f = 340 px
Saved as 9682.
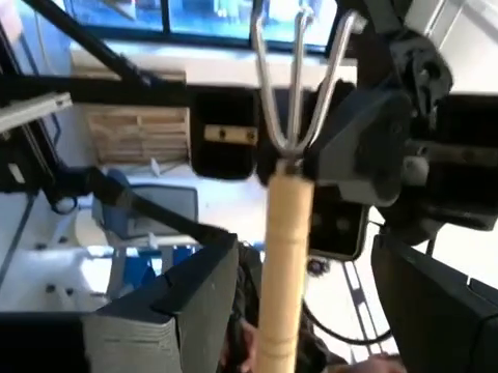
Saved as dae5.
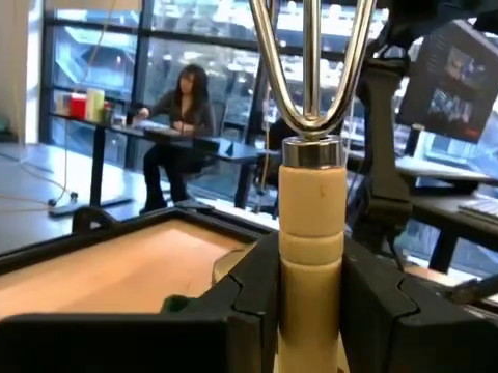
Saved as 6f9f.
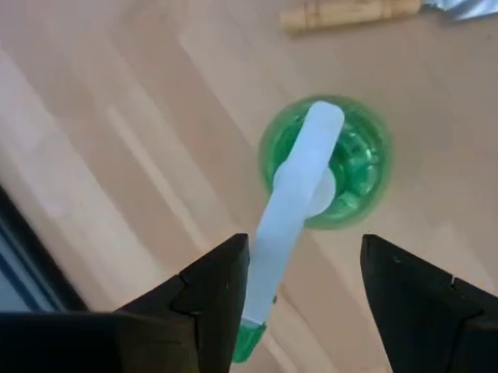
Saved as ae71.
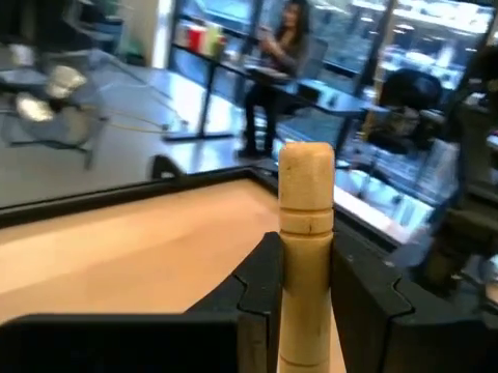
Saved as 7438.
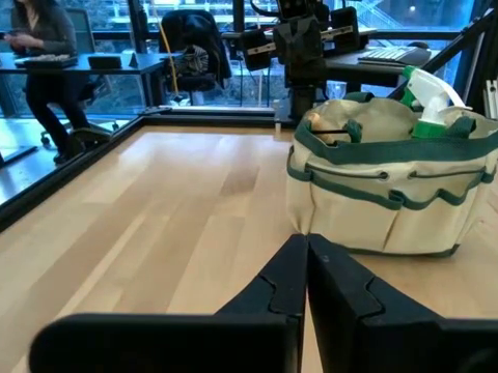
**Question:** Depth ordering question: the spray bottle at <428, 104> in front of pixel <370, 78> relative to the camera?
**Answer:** Yes.

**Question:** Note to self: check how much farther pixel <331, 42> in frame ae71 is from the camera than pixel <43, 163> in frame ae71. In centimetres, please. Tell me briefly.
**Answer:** My estimate is 117.5 centimetres.

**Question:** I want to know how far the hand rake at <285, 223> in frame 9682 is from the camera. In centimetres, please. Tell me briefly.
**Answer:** The camera is 12.4 centimetres from the hand rake at <285, 223> in frame 9682.

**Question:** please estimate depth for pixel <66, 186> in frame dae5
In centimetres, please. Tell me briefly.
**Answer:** Estimated at 337.6 centimetres.

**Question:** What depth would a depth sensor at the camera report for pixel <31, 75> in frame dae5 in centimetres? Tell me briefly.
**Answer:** Approximately 455.7 centimetres.

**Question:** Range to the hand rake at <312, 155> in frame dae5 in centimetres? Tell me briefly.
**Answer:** The hand rake at <312, 155> in frame dae5 sits about 8.2 centimetres away.

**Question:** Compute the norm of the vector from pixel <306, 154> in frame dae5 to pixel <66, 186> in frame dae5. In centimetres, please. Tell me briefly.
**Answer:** approx 374.4 centimetres

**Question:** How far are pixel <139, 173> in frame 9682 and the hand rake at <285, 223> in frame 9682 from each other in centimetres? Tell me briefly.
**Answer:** ~368.6 centimetres

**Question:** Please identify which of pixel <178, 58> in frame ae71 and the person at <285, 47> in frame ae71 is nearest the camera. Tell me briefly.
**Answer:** the person at <285, 47> in frame ae71

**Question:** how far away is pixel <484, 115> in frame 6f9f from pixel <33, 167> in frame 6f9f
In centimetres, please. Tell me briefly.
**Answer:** About 39.2 centimetres, straight-line.

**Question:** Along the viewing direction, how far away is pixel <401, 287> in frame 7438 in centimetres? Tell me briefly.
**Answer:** 31.5 centimetres, roughly.

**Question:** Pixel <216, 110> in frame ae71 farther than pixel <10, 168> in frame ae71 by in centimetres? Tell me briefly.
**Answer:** That's about 199.8 centimetres.

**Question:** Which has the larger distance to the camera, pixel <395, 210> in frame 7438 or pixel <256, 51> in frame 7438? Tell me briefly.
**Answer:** I think pixel <256, 51> in frame 7438.

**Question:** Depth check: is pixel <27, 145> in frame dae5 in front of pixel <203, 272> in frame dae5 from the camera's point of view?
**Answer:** No.

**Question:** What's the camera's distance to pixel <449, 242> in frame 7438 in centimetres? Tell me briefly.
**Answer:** Roughly 32.0 centimetres.

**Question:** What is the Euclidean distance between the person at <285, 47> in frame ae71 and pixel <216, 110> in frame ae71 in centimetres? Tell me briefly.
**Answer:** Straight line: 140.8 centimetres.

